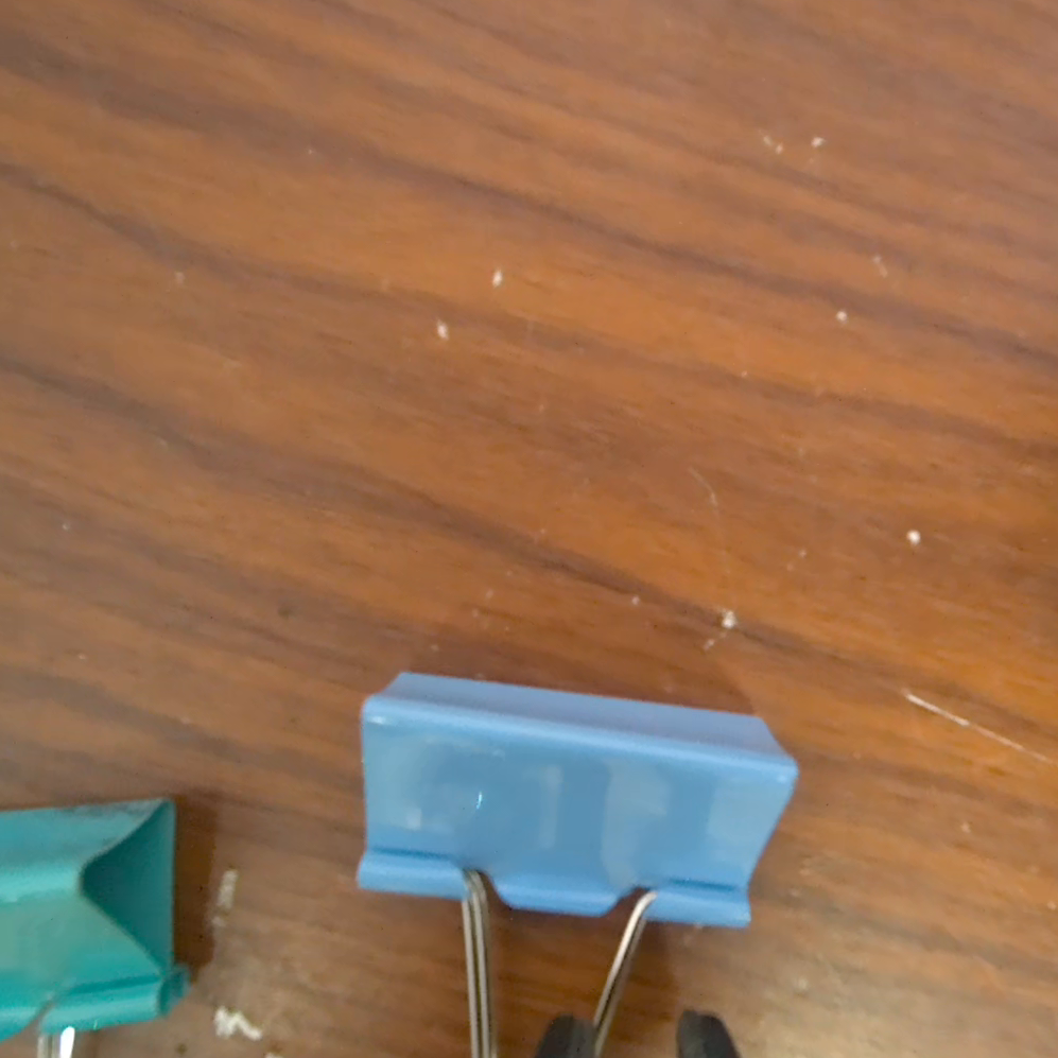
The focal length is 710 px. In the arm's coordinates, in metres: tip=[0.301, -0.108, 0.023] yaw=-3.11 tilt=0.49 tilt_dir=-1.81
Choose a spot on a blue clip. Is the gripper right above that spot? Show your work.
Blue clip: pixel (573, 805)
Where the gripper would land: (619, 989)
Error right in the picture ≈ -0.006 m
Error up in the picture ≈ 0.027 m
Picture right, in the arm's axes = (cos(yaw), sin(yaw)) = (cos(-3.11), sin(-3.11)) = (-1.000, -0.032)
Picture up, in the arm's axes = (-sin(yaw), cos(yaw)) = (0.032, -1.000)
Move = error right × picture right + error up × picture up = -0.006 × (-1.000, -0.032) + 0.027 × (0.032, -1.000) = (0.007, -0.027) m
Goal = tip + move = (0.301, -0.108) + (0.007, -0.027) = (0.308, -0.135) m
Length of the move = √(0.007² + (-0.027)²) = 0.028 m
Lined up (within 0.02 m)? 0.028 ≥ 0.02, so no
